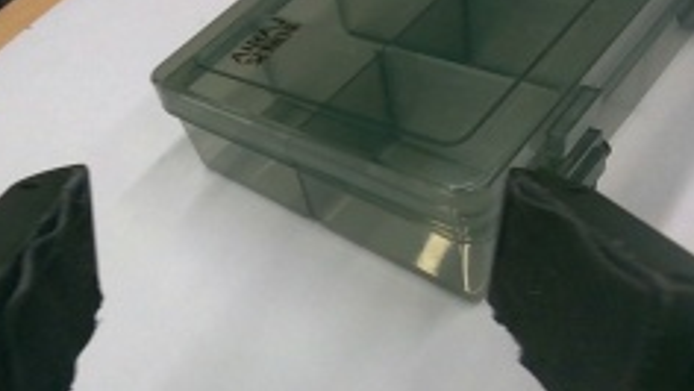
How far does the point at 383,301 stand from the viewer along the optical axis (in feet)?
0.659

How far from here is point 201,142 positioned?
0.784ft

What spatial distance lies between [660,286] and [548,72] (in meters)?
0.118

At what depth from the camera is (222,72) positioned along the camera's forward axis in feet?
0.744

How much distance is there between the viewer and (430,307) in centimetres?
19.7

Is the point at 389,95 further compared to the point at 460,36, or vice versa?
the point at 460,36

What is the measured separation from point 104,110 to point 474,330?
8.28 inches

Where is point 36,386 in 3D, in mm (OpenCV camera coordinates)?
(-41, 25, 78)

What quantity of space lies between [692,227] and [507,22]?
0.301 ft

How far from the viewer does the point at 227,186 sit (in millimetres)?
250

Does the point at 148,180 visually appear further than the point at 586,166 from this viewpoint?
Yes

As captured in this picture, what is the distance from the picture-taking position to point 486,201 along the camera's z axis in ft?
0.558

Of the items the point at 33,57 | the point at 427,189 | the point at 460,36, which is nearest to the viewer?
the point at 427,189

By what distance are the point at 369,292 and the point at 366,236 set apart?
1.9cm

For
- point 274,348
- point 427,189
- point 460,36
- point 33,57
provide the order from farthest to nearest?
point 33,57 → point 460,36 → point 274,348 → point 427,189

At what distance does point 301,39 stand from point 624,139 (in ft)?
0.375

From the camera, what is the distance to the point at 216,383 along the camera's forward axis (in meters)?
0.190

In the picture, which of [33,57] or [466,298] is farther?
[33,57]

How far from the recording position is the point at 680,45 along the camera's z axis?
253 millimetres

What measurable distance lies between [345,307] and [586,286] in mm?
120

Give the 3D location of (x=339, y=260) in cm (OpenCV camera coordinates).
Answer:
(-0.3, 2.2, 21.6)

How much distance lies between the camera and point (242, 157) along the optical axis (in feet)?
0.746

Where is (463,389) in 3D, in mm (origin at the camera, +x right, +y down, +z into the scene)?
(31, 53, 177)
